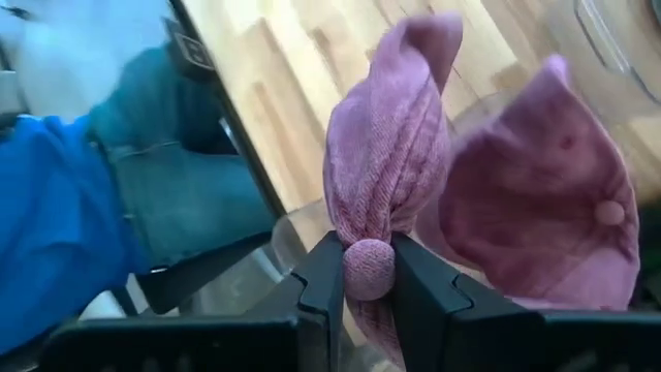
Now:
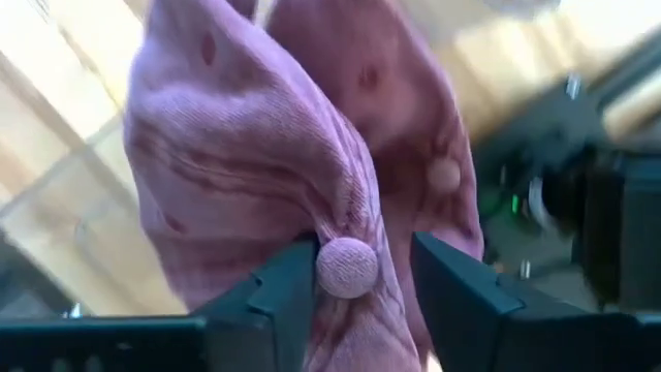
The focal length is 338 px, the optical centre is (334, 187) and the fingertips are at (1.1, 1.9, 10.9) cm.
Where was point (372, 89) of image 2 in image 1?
[567, 149]
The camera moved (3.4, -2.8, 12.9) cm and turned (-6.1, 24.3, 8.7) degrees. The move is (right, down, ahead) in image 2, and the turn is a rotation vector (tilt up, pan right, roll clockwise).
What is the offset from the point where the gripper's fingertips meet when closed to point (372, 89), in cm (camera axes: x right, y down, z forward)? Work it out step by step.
Same point in image 1: (567, 149)
Lens distortion: small, but there's too little parallax to triangulate reliably
Depth: about 13.0 cm
Right of the camera = (x - centre x) * depth / focal length = (372 - 334) * 13.0 / 338 = 1.5 cm
Down from the camera = (y - centre y) * depth / focal length = (89 - 187) * 13.0 / 338 = -3.8 cm
From the fingertips = (right, down, depth) - fingertips = (1.5, -3.8, 13.0) - (1.1, 1.9, 10.9) = (0.4, -5.7, 2.1) cm
If I closed now, would that point be between the fingertips? no
